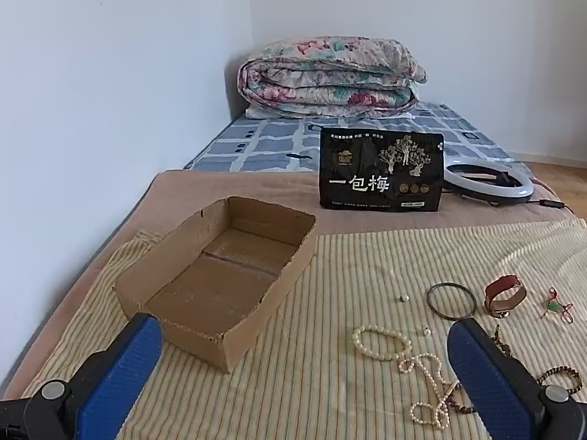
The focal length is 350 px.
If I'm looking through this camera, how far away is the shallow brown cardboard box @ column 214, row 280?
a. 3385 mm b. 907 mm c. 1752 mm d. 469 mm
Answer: d. 469 mm
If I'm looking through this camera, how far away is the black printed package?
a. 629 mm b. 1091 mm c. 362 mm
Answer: a. 629 mm
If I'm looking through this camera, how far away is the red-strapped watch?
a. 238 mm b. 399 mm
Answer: b. 399 mm
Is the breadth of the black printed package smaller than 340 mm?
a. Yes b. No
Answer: a. Yes
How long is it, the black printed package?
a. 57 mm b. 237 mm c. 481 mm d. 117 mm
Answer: b. 237 mm
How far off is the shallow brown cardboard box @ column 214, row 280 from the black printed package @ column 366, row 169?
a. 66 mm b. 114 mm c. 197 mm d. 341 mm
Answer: d. 341 mm
